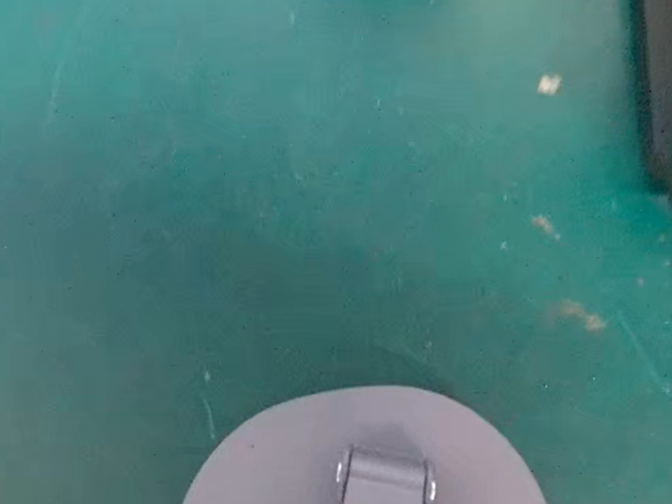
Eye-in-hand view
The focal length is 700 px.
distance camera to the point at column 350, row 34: 0.196 m.
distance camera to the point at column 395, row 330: 0.178 m.
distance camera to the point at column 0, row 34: 0.198 m.
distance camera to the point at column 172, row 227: 0.185 m.
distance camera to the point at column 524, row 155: 0.187 m.
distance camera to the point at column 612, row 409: 0.173 m.
